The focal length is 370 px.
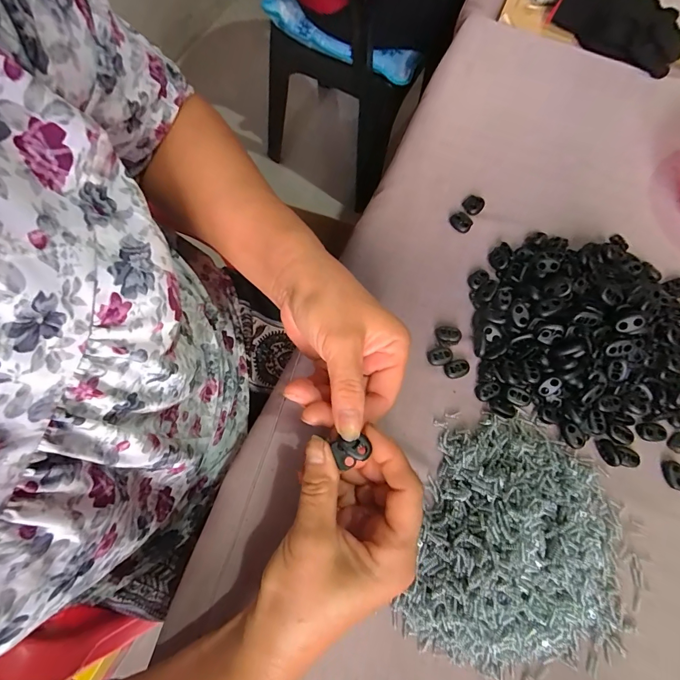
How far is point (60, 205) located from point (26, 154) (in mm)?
22

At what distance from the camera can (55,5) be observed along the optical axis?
0.187m

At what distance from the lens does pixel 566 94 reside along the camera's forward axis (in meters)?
0.436

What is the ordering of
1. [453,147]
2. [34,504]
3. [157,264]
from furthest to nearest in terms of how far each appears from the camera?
[453,147] > [157,264] > [34,504]

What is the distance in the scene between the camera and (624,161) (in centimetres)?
40.2

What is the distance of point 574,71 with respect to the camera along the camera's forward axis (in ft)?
1.479

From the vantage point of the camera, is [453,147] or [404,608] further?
[453,147]

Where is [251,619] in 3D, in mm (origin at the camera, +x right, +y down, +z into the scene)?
(-47, 148, 189)

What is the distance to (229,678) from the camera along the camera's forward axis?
0.181 metres

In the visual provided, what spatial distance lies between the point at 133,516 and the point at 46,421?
0.320ft

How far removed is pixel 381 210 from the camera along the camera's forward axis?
372mm

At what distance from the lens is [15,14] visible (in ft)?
0.541

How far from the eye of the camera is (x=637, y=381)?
29.7 cm

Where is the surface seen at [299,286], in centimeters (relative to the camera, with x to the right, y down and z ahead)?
(-2.5, -3.3, 23.4)

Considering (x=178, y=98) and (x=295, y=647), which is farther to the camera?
(x=178, y=98)

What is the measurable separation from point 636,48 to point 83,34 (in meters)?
0.571

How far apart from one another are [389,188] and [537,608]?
366mm

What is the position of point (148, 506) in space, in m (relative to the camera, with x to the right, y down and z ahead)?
(-0.137, 0.120, 0.262)

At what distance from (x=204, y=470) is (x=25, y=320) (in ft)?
0.760

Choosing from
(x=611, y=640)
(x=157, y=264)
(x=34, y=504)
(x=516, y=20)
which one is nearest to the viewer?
(x=34, y=504)

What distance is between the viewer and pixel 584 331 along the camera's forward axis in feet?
0.925

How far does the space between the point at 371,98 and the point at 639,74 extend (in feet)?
1.608

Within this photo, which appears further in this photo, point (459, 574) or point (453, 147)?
point (453, 147)
